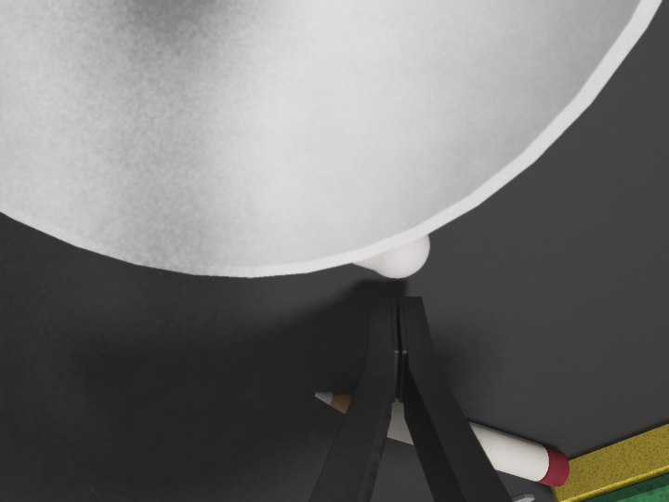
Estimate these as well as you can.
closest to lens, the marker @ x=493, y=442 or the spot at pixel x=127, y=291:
spot at pixel x=127, y=291
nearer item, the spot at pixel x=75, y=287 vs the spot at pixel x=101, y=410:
spot at pixel x=75, y=287
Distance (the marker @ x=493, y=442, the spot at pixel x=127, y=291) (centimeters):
16.1
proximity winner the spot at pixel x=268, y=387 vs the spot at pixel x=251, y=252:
spot at pixel x=251, y=252
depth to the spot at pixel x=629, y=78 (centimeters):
12.8
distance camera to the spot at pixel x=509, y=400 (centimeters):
21.2
